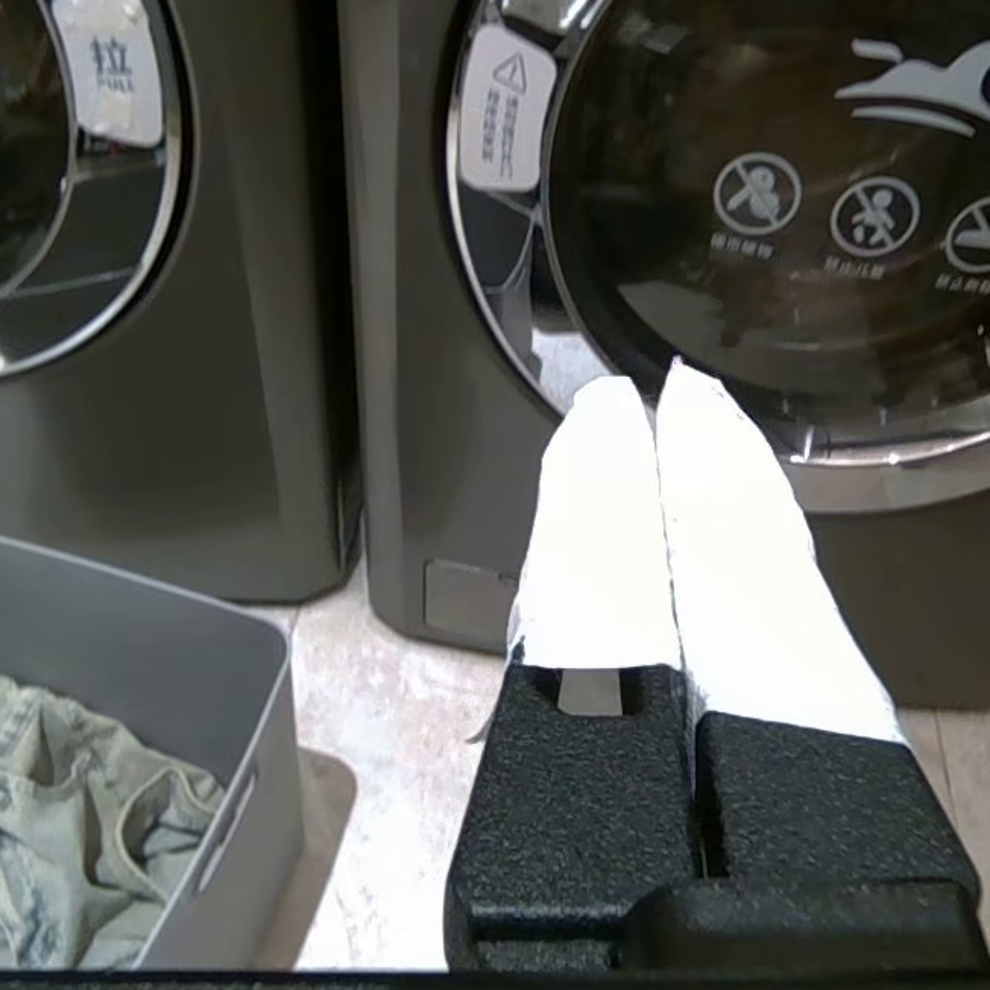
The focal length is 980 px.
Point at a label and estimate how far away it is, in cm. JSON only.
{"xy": [513, 69], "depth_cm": 56.5}
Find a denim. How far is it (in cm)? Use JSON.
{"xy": [22, 873], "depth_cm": 72.0}
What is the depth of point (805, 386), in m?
0.717
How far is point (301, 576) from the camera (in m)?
0.970
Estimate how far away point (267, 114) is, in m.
0.642
